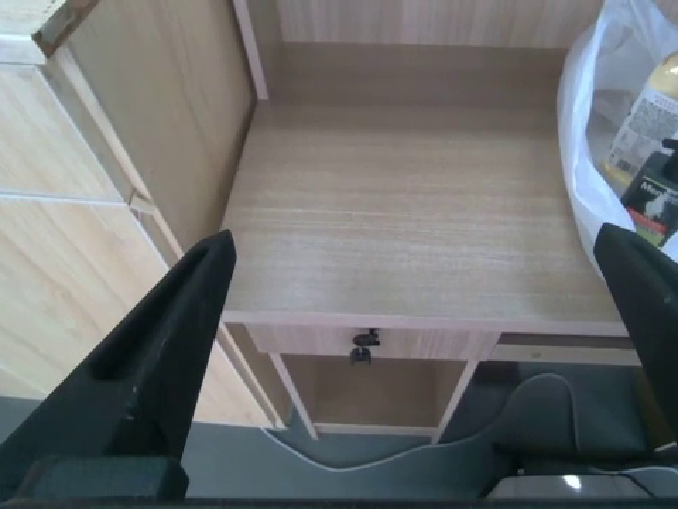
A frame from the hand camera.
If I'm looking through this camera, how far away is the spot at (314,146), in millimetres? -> 597 millimetres
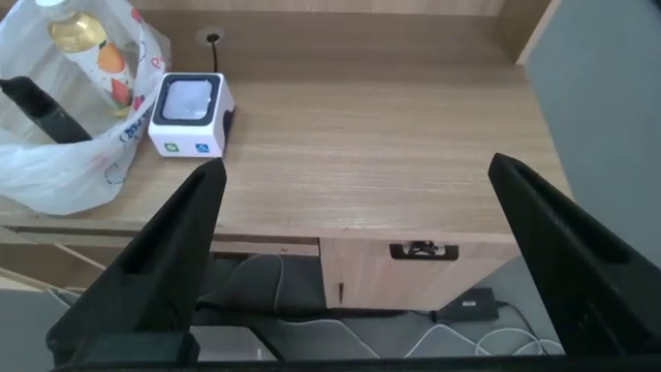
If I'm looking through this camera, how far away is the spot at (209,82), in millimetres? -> 494 millimetres
